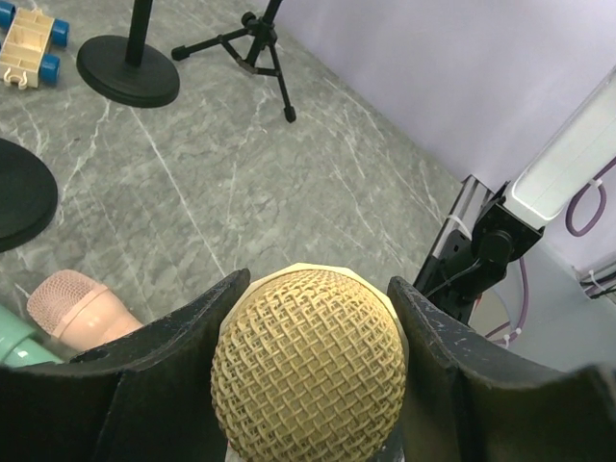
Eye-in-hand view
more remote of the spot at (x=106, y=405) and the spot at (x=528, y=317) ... the spot at (x=528, y=317)
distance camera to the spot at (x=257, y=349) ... 9 centimeters
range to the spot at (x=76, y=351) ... 31 centimeters
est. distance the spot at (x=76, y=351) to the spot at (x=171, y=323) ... 26 centimeters
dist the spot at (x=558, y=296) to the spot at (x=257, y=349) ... 72 centimeters
